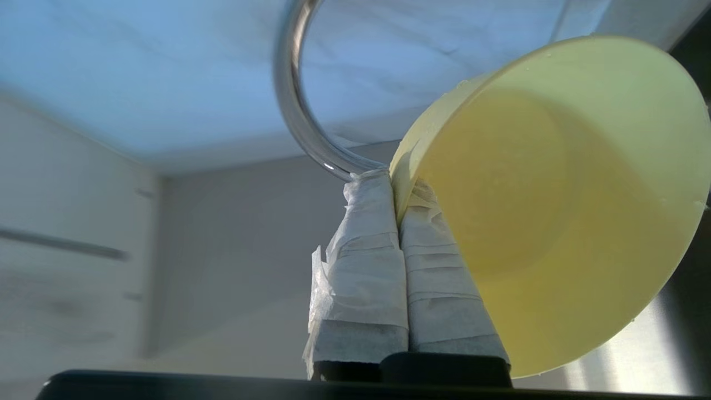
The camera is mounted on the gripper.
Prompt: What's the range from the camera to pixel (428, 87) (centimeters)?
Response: Depth: 54.2cm.

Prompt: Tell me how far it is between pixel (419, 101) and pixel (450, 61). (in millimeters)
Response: roughly 95mm

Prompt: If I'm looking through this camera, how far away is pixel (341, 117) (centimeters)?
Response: Depth: 59.2cm.

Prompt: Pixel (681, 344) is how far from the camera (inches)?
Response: Depth: 14.0in.

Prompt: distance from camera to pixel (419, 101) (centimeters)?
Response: 57.1cm, roughly.

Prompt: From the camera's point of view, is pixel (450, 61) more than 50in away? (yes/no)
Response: no

